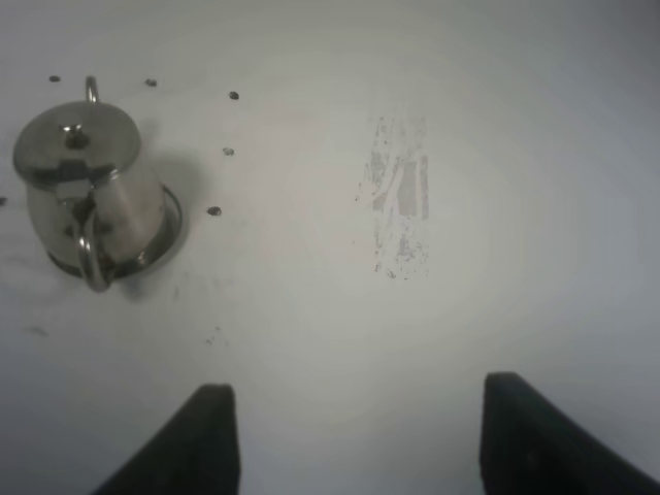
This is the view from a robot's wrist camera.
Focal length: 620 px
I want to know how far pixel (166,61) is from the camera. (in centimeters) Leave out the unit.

56.5

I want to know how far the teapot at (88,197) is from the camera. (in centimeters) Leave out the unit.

36.2

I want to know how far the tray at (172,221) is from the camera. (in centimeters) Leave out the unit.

44.7

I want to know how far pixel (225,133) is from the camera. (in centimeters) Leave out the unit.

51.3

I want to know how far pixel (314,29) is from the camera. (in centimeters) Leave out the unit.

60.3

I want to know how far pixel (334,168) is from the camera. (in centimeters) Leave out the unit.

49.4

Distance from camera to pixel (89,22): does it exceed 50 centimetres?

yes

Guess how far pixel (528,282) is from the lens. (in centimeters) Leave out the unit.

43.4

